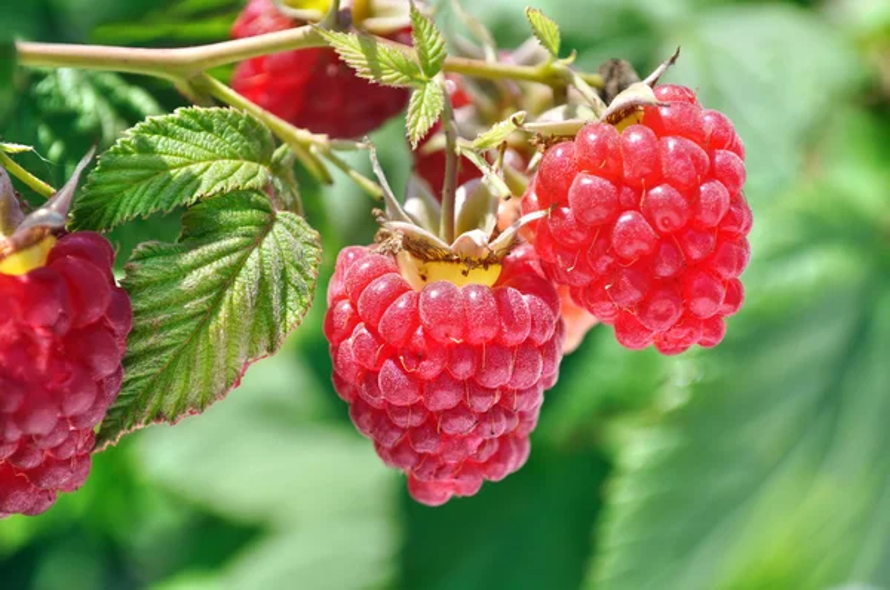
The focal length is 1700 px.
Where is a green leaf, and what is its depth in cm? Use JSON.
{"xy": [211, 307], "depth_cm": 14.8}
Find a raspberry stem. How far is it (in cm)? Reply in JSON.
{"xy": [246, 49], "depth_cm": 15.5}
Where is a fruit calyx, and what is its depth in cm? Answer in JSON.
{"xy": [429, 245], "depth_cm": 15.1}
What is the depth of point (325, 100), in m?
0.182
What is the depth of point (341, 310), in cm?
15.2
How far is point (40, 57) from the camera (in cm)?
14.9
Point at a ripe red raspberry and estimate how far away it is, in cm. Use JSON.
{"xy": [650, 221], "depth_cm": 14.7}
